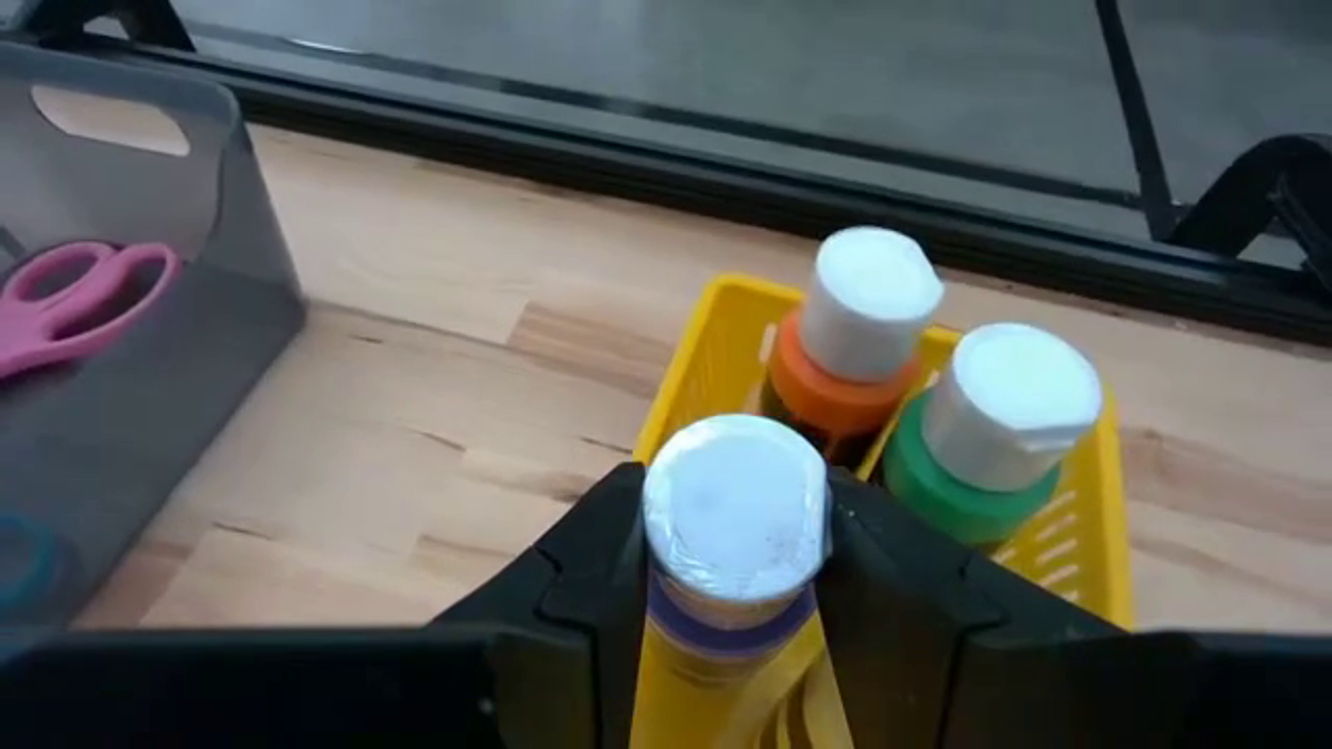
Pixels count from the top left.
Input: If the arm reached for the image centre instead of the yellow tray at (1066, 552), which way would it need to shift to reach the yellow tray at (1066, 552), right or left?
Output: Right.
Input: Moving your eyes downward from the top of the picture, which do you hit first: the green tube or the white cap at (1014, 396)?
Output: The white cap.
Input: Scanning the photo from its left edge to its right, does the centre come before or after the green tube?
Output: Before.
